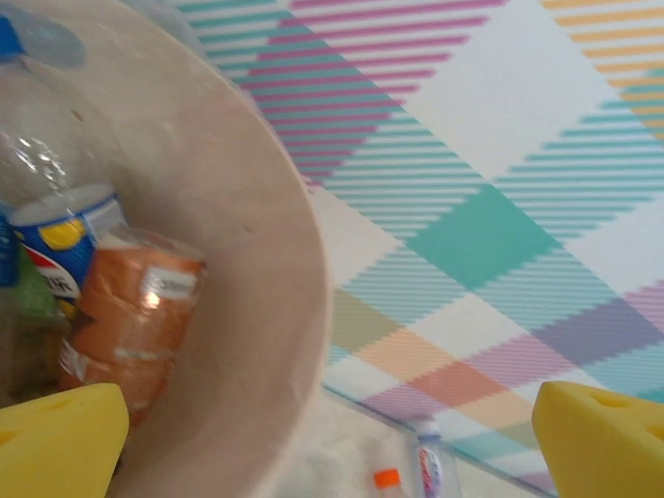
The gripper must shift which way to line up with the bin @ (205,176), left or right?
Left, that's it.

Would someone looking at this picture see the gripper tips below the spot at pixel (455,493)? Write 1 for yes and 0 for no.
0.

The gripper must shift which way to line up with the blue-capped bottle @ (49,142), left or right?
Left, that's it.

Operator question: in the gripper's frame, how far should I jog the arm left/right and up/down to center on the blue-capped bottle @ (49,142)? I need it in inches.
The gripper should go 6.6 in to the left and 1.0 in up.

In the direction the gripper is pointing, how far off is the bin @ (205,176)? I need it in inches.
Approximately 7.0 in.

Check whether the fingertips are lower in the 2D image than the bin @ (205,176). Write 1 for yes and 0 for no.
1.

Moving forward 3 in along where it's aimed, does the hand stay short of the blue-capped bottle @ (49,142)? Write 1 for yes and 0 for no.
1

